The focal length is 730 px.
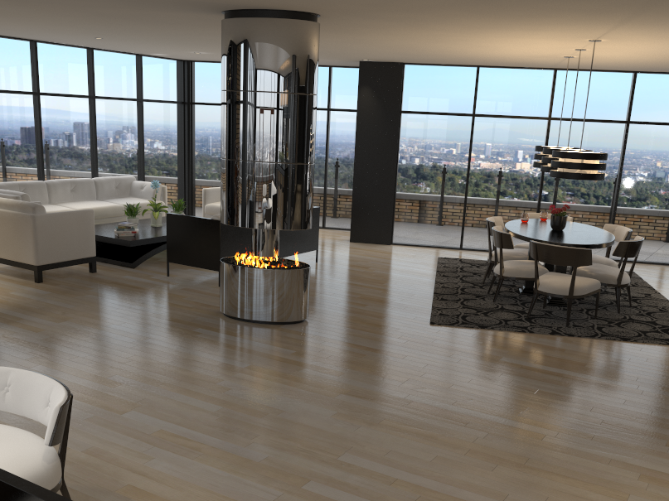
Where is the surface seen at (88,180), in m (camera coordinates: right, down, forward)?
(-3.68, -1.03, 11.09)

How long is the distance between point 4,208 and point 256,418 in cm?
502

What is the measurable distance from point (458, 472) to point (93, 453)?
81.2 inches

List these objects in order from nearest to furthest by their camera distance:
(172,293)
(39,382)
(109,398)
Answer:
(39,382)
(109,398)
(172,293)

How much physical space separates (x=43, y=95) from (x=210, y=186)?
3.45 m

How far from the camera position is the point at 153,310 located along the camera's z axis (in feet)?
23.3

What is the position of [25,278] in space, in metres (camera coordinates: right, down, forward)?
(-3.46, 0.32, 8.18)

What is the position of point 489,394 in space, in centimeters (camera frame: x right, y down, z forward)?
(113, 105, 526)

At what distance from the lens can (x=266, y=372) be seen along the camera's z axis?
18.1ft

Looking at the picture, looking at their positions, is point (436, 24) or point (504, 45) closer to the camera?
point (436, 24)

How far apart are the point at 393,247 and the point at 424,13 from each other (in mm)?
5643

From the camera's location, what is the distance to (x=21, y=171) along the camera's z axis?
10494 mm

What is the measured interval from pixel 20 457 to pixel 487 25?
5333mm

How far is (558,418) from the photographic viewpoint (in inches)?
191

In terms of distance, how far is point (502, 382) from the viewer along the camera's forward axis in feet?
18.2

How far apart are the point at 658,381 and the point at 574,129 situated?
6041 mm

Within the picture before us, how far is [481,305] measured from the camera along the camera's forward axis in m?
7.88

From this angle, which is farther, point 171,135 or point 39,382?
point 171,135

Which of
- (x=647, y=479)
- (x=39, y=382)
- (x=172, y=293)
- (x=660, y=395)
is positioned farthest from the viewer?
(x=172, y=293)

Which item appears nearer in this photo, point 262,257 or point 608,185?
point 262,257

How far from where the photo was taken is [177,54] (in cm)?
1173

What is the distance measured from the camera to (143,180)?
1243cm

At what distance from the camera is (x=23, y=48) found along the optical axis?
10.4 m
